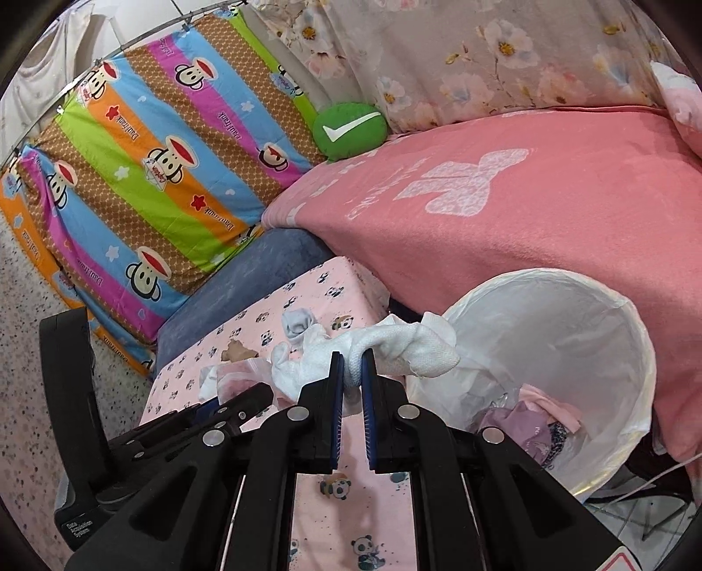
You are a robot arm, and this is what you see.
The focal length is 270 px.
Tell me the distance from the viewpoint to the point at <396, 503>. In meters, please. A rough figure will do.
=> 0.17
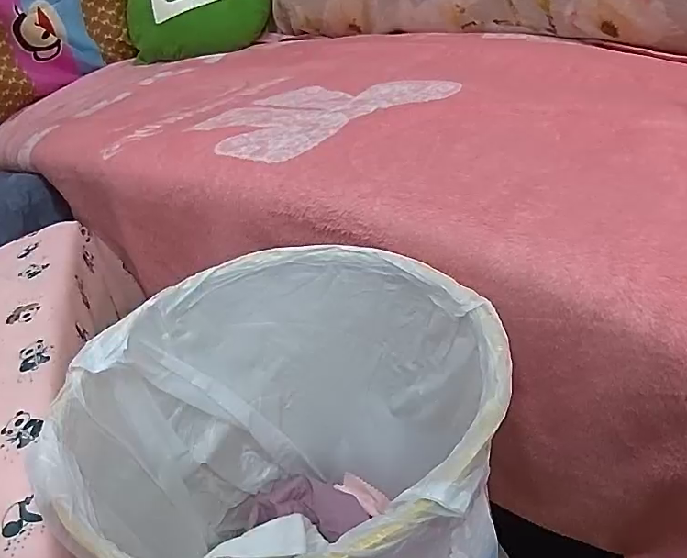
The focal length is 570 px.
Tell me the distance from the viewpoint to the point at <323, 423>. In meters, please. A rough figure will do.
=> 0.43
